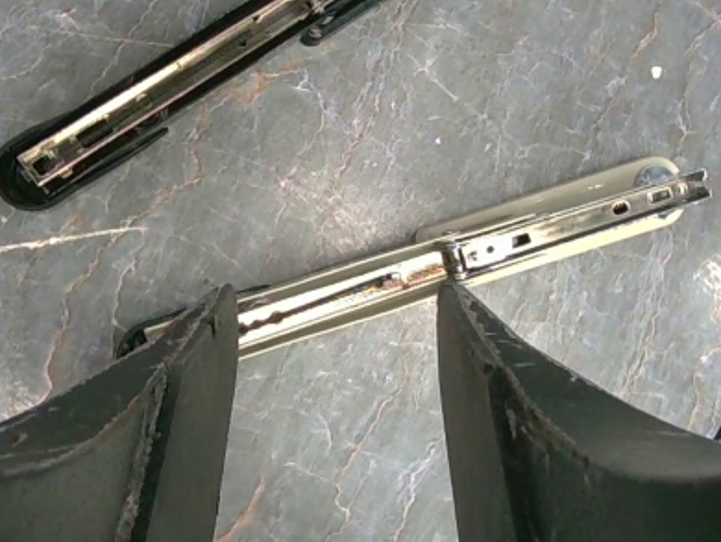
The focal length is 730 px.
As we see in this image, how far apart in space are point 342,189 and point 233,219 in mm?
51

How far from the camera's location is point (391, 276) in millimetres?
306

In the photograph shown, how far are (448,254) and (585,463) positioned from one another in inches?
9.86

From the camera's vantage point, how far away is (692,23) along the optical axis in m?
0.389

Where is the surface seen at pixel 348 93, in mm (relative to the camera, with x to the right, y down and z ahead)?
(-6, -80, 322)

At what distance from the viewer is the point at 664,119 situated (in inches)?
15.04

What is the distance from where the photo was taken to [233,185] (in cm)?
30.5

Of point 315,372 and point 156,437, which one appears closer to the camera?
point 156,437

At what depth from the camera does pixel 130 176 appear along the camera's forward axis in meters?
0.291

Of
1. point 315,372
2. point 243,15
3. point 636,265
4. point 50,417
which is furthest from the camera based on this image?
point 636,265

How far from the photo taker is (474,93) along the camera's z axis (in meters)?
0.343

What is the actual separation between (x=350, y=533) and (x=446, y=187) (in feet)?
0.523

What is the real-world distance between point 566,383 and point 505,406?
1.1 cm

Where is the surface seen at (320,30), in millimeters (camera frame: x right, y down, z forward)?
(-18, -106, 312)

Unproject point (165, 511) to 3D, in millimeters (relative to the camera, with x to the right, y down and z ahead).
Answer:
(-24, 29, 91)

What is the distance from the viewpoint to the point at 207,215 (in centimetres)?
30.2

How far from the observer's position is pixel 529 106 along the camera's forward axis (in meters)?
0.354

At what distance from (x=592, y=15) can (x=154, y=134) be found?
0.763ft

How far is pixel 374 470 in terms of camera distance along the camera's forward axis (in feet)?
1.074

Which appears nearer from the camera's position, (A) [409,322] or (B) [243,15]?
(B) [243,15]

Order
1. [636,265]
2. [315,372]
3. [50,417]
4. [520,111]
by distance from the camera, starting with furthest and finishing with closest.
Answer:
[636,265] → [520,111] → [315,372] → [50,417]

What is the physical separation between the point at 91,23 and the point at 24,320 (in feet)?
0.399

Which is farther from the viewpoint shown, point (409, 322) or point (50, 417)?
point (409, 322)
